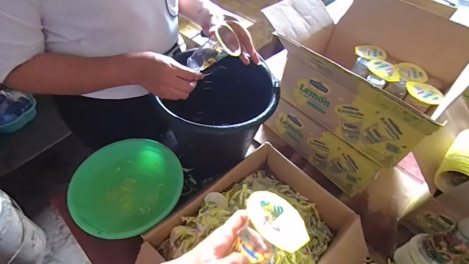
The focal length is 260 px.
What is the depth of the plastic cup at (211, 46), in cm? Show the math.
Opposite edges: (186, 62), (239, 41)
Real size ≈ 12.5 cm
Size in the image = √((239 - 186)² + (62 - 41)²) = 57 px
Depth = focal length × real size / size in the image = 260 × 12.5 / 57 = 57.0 cm
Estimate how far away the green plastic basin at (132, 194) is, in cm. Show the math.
Opposite edges: (67, 189), (183, 189)
Real size ≈ 26.8 cm
Size in the image = 183 - 67 = 116 px
Depth = focal length × real size / size in the image = 260 × 26.8 / 116 = 60.1 cm
